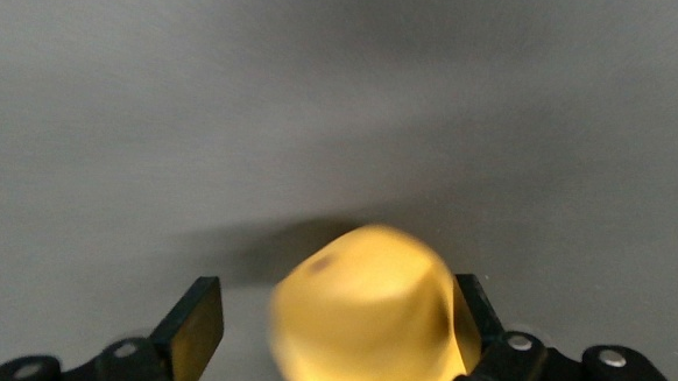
[INFO] the potato at [364, 322] from gripper fingertips: 0.023 m
